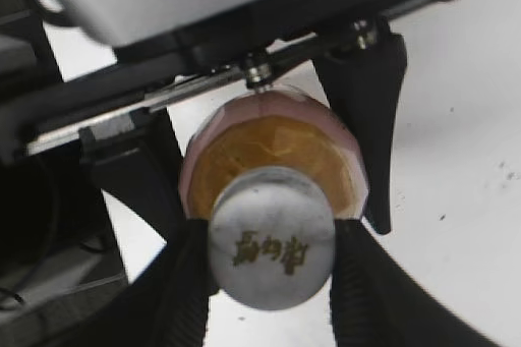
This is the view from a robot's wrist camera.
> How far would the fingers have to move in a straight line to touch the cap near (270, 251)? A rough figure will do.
about 0.01 m
